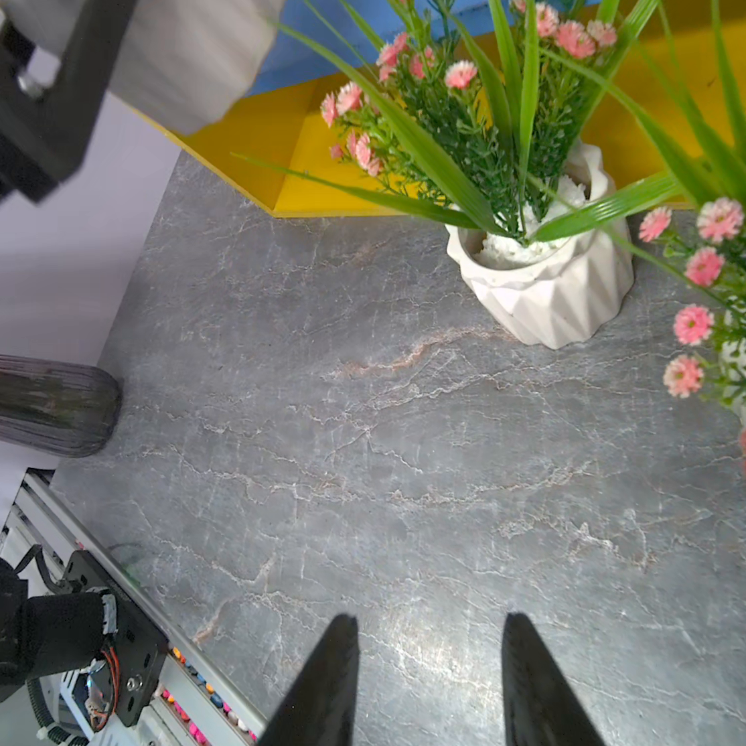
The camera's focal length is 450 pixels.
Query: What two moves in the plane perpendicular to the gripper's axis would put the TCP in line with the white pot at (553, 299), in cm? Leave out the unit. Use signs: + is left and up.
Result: -6.3, 2.3
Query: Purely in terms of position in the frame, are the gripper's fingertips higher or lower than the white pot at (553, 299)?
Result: lower
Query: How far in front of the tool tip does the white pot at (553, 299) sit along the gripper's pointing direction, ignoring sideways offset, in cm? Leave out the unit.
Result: 16.0
